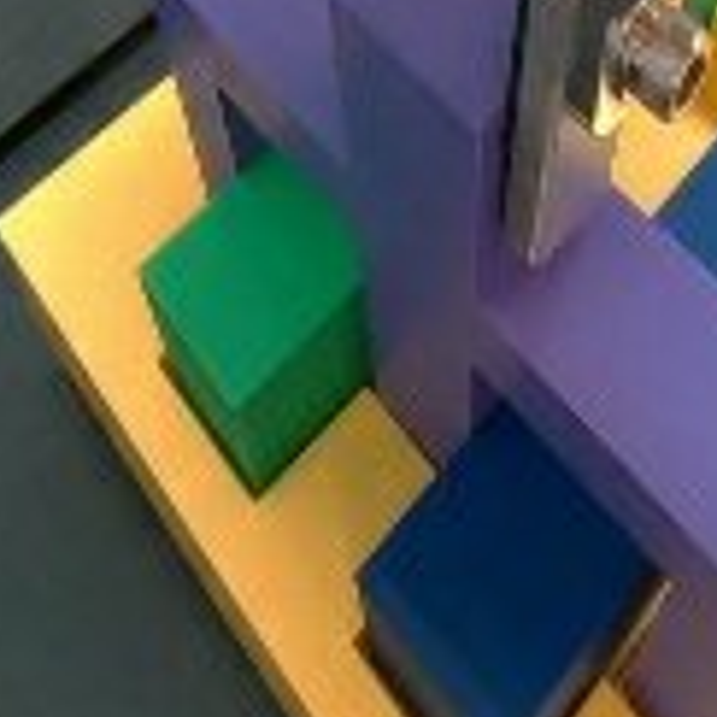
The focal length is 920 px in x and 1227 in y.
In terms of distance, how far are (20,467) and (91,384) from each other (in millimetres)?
60

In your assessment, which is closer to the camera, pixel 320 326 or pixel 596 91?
pixel 596 91

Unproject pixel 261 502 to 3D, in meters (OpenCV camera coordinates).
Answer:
(-0.022, 0.024, 0.211)

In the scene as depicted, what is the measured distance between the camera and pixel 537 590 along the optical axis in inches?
6.58

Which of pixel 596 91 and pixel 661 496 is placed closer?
pixel 596 91

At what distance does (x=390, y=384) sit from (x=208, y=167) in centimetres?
6.8

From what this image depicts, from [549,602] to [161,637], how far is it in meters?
0.127

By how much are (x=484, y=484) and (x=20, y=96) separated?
0.229 meters

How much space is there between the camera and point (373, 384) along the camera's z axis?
219mm

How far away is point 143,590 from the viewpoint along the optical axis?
26.1cm

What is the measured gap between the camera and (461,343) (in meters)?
0.164

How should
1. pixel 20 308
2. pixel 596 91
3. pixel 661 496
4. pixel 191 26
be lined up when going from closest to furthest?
pixel 596 91 → pixel 661 496 → pixel 191 26 → pixel 20 308

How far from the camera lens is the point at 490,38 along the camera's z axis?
0.128m

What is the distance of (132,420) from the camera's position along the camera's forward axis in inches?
8.75

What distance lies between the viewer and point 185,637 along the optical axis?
254 mm

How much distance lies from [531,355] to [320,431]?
78 mm

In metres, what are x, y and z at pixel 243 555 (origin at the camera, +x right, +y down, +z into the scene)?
(-0.025, 0.032, 0.206)

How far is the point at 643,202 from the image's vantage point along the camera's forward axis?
0.872 feet

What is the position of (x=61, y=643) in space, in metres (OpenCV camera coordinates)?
(-0.080, 0.058, 0.257)

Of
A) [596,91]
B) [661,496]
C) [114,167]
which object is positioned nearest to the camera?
[596,91]

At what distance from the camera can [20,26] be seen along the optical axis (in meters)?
0.329

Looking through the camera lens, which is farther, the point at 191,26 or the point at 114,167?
the point at 114,167

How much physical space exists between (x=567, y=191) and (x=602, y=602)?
62mm
